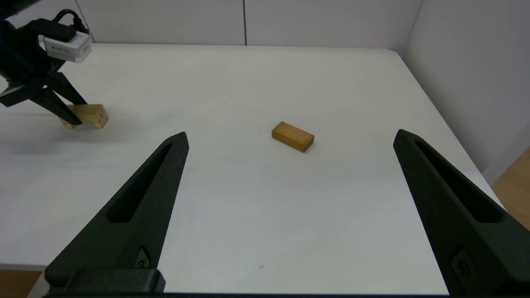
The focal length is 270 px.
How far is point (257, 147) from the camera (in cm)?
40.6
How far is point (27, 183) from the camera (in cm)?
35.4
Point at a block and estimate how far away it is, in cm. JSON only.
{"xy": [290, 135], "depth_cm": 40.1}
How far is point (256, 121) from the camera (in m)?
0.451
